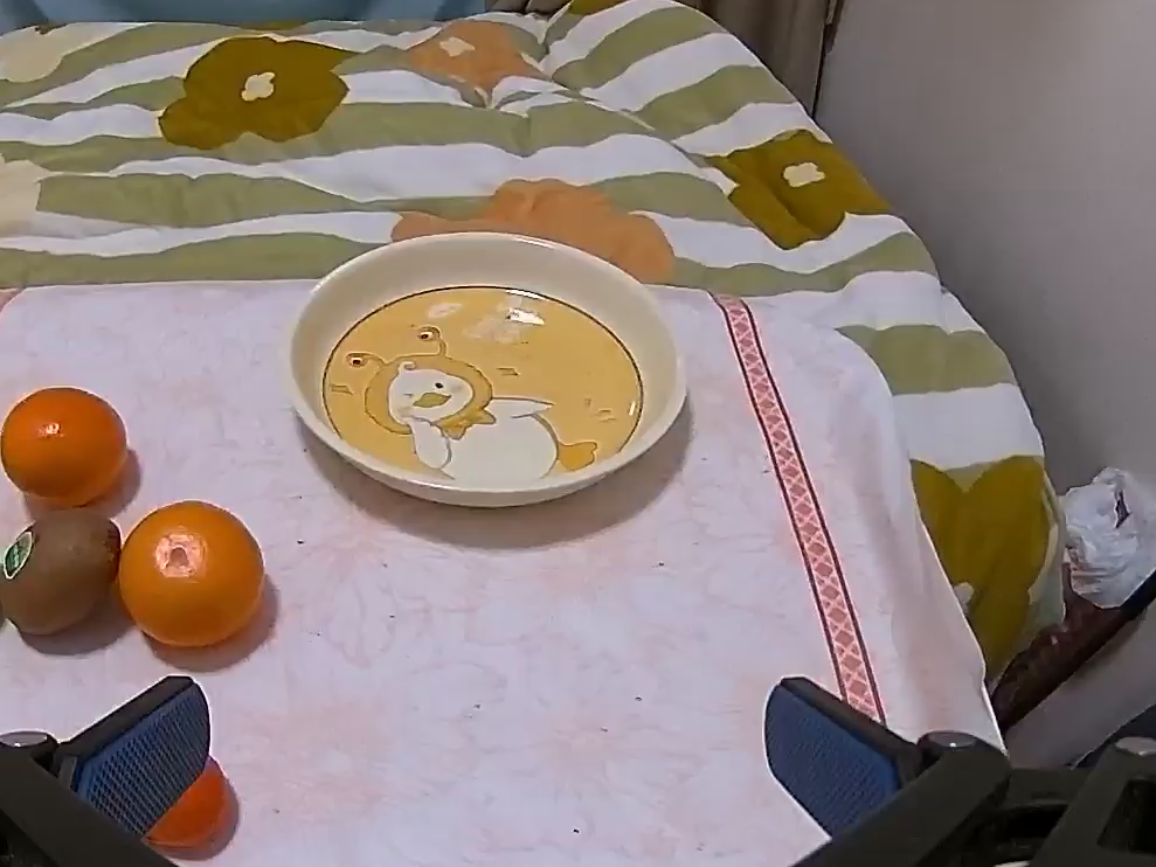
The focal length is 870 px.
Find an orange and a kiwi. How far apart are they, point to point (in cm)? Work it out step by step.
Orange: at (191, 575), depth ≈ 31.5 cm
Kiwi: at (61, 564), depth ≈ 31.4 cm
Difference across the image ≈ 5.5 cm
Depth difference = 31.5 − 31.4 = 0.1 cm
Straight-line distance = √(difference across the image² + depth difference²) = √(5.5² + 0.1²) = 5.5 cm
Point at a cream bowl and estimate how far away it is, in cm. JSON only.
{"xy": [438, 264], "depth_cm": 48.9}
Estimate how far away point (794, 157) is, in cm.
97.7
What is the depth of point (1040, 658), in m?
0.762
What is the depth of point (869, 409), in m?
0.421
